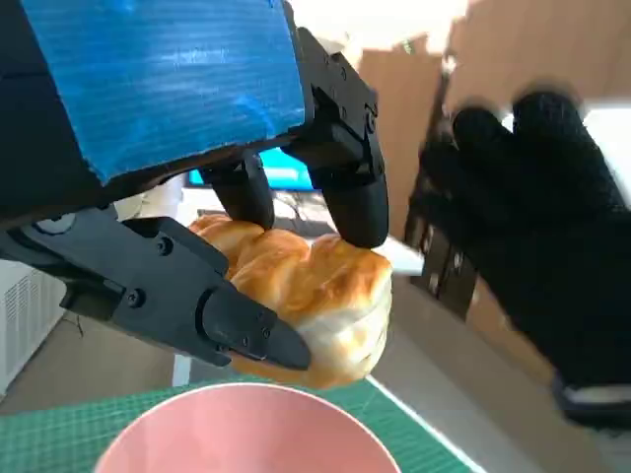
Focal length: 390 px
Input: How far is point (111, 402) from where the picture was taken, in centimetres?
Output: 40.8 cm, roughly.
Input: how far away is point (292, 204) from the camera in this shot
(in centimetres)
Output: About 117.4 cm.
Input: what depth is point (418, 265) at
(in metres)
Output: The depth is 1.126 m.
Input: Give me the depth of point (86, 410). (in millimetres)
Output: Maybe 390 mm.
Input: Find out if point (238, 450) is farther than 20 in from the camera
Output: No
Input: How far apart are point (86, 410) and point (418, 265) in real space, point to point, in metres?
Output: Roughly 0.916 m.
